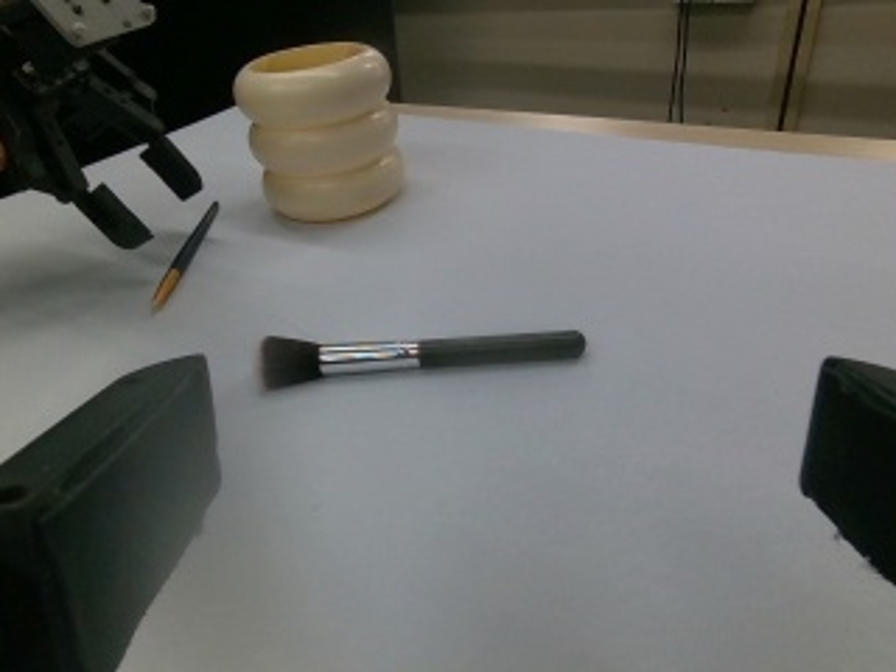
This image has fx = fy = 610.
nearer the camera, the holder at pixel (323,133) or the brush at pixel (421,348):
the brush
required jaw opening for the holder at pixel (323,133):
10 cm
